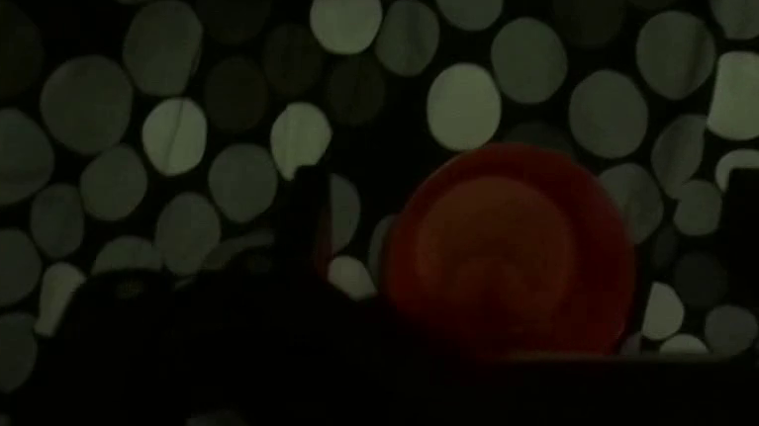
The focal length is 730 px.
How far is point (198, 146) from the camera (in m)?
0.400
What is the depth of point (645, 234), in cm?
37.9
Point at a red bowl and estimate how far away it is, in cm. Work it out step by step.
Position in the image: (500, 249)
Edges: (383, 252), (633, 252)
Size in the image = 633 - 383 = 250 px
Physical size: about 12.7 cm
Distance from the camera = focal length * physical size / size in the image = 730 * 12.7 / 250 = 37.1 cm
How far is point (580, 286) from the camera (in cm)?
37.9
